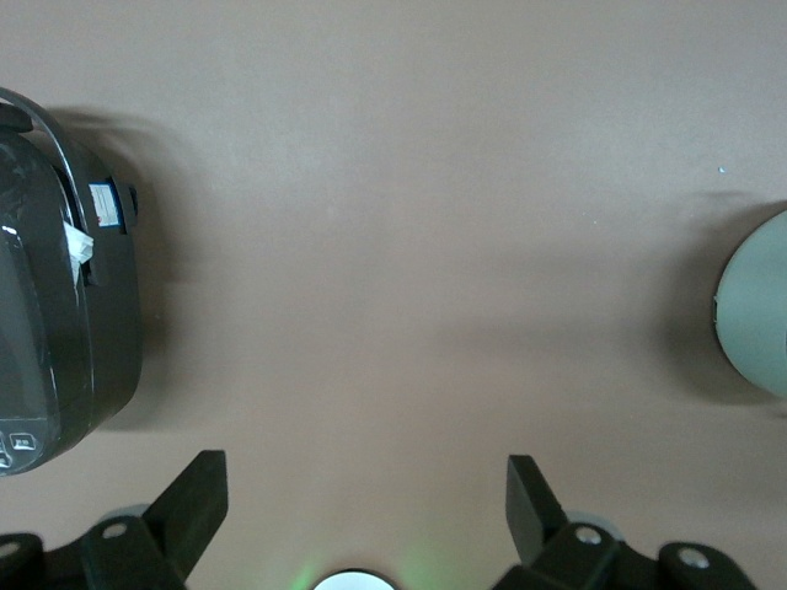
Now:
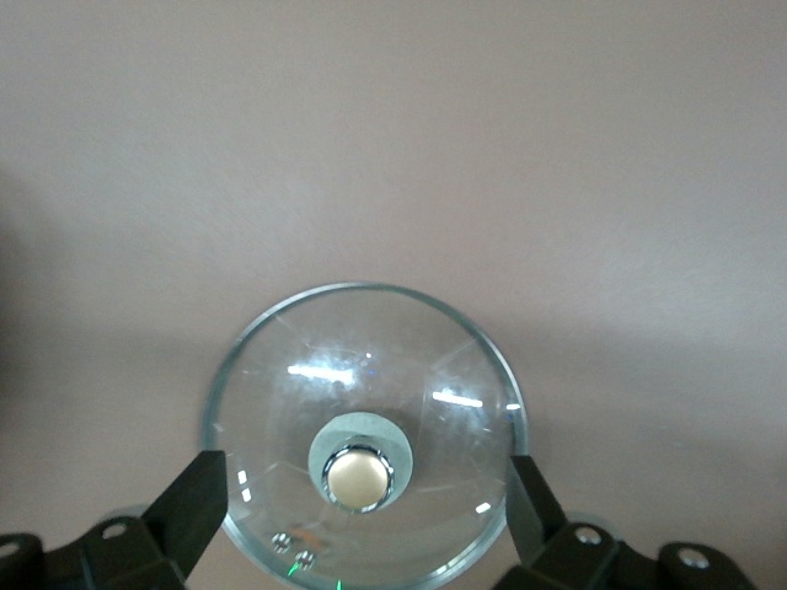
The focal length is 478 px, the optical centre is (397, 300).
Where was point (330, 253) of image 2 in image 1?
[364, 141]
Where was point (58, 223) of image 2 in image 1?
[201, 152]
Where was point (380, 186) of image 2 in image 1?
[386, 92]
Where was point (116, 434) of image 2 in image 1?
[259, 273]
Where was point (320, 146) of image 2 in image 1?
[346, 74]
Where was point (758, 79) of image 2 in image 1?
out of view
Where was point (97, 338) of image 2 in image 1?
[237, 218]
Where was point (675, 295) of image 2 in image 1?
[581, 128]
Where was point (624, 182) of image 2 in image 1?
[538, 60]
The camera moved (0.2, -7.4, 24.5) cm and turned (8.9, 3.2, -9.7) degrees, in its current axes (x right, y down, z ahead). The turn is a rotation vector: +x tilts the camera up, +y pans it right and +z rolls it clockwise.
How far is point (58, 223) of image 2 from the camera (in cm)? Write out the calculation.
In image 1: (201, 152)
Lens distortion: small
With the camera's turn undone = (201, 152) rotated by (-8.9, -3.2, 9.7) degrees = (199, 195)
Parallax in x = 199 - 58 = 141 px
Pixels from centre = 199 - 397 = -198 px
Depth = (focal length * move right - pixels from centre * move ahead) / parallax = (478 * 0.2 - (-198) * 24.5) / 141 = (95.6 - (-4851)) / 141 = 4946.6 / 141 = 35.1 cm
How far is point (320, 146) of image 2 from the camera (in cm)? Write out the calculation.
In image 1: (346, 74)
Lens distortion: small
With the camera's turn undone = (346, 74) rotated by (-8.9, -3.2, 9.7) degrees = (354, 151)
Parallax in x = 354 - 320 = 34 px
Pixels from centre = 354 - 397 = -43 px
Depth = (focal length * move right - pixels from centre * move ahead) / parallax = (478 * 0.2 - (-43) * 24.5) / 34 = (95.6 - (-1053.5)) / 34 = 1149.1 / 34 = 33.8 cm
